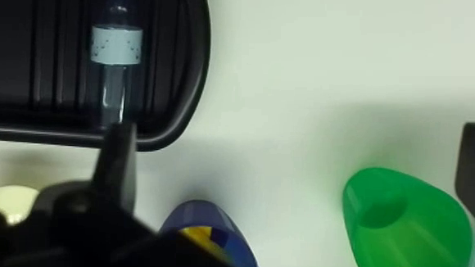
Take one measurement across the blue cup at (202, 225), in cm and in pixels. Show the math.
Physical span ≈ 7.0 cm
Edge pixels: (173, 210), (252, 252)
Span in the image = sqrt((252 - 173)^2 + (252 - 210)^2) = 89 px
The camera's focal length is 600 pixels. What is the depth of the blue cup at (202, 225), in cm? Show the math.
Depth = focal length * physical span / span in the image = 600 * 7.0 / 89 = 47.2 cm
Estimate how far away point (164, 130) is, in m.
0.441
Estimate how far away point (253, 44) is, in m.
0.459
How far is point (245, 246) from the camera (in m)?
0.430
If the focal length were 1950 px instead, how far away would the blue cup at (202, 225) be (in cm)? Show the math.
Depth = focal length * physical span / span in the image = 1950 * 7.0 / 89 = 153.4 cm
